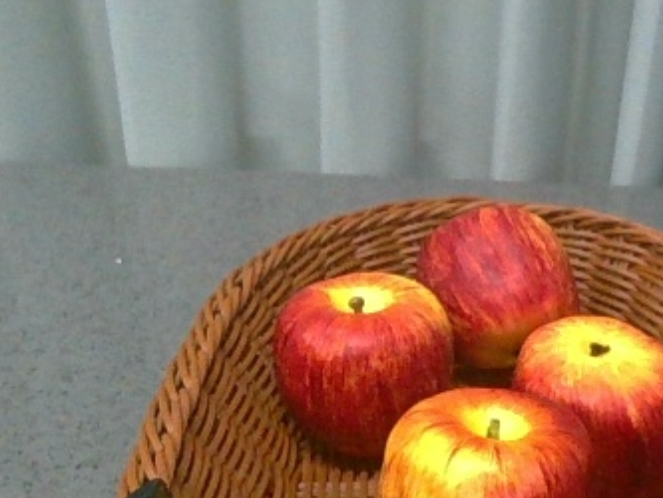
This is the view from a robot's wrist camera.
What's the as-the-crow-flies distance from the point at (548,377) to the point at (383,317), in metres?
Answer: Approximately 0.065 m.
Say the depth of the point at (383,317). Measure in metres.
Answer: Approximately 0.298 m.
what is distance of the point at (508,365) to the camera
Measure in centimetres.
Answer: Approximately 34.1 cm.
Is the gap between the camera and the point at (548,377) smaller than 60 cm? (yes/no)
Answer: Yes.
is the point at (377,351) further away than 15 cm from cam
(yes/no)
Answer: Yes.
